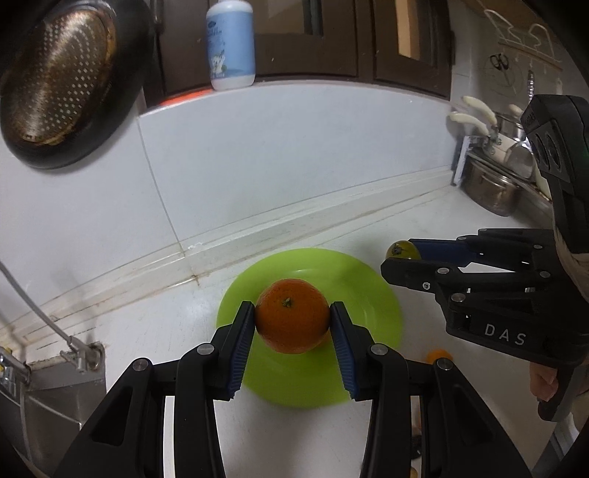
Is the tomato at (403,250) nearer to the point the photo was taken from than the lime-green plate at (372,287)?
Yep
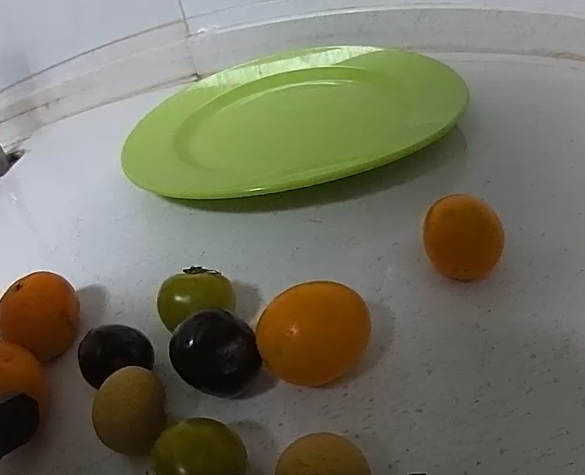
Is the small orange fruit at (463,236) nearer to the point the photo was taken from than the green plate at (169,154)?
Yep
